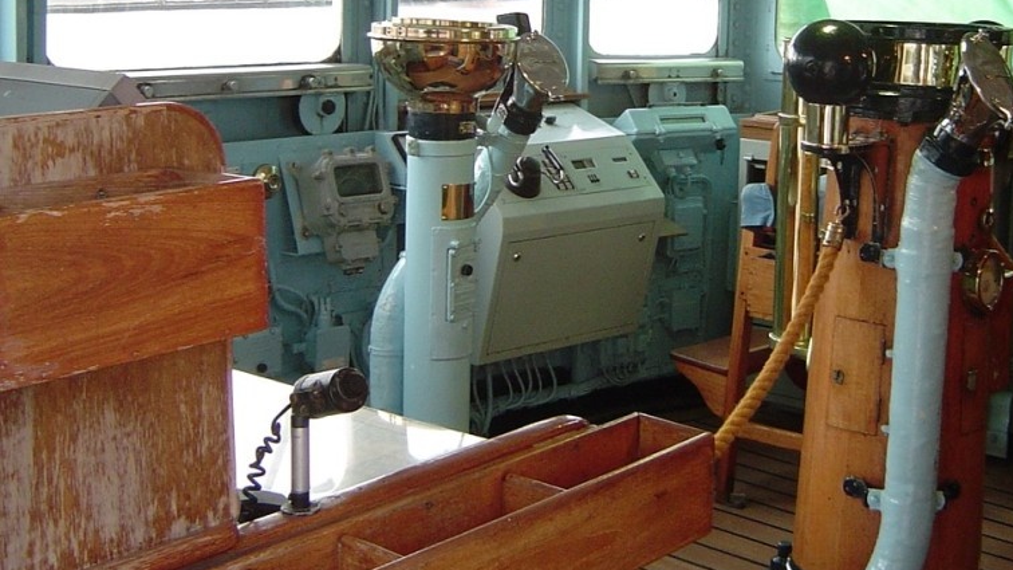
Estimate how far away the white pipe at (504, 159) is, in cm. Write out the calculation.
Edge pixels: (526, 134), (477, 221)
Real size ~ 30.9 cm
Apparent size = sqrt((526 - 477)**2 + (221 - 134)**2) = 100 px
Focal length ~ 1460 px
Depth = focal length * real size / apparent size = 1460 * 30.9 / 100 = 451.1 cm
